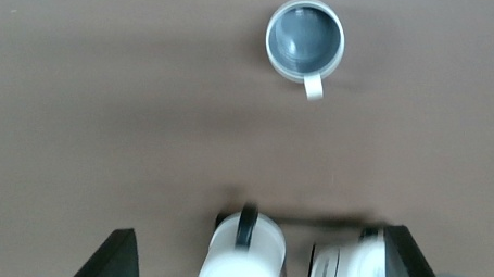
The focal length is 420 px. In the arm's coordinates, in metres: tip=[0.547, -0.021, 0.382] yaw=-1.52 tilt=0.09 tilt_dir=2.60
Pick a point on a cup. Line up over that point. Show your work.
Cup: pixel (305, 41)
Going straight down, the gripper lands at: (292, 71)
Offset right in the image ~ 0.017 m
Offset up in the image ~ 0.038 m
Image right, in the arm's axes = (cos(yaw), sin(yaw)) = (cos(-1.52), sin(-1.52)) = (0.051, -0.999)
Image up, in the arm's axes = (-sin(yaw), cos(yaw)) = (0.999, 0.051)
Move = offset right * image right + offset up * image up = 0.017 * (0.051, -0.999) + 0.038 * (0.999, 0.051) = (0.039, -0.015) m
Goal = tip + move = (0.547, -0.021) + (0.039, -0.015) = (0.586, -0.036) m
Length of the move = sqrt(0.039**2 + (-0.015)**2) = 0.042 m
Lined up before moving (within 0.02 m)? 0.042 >= 0.02, so no
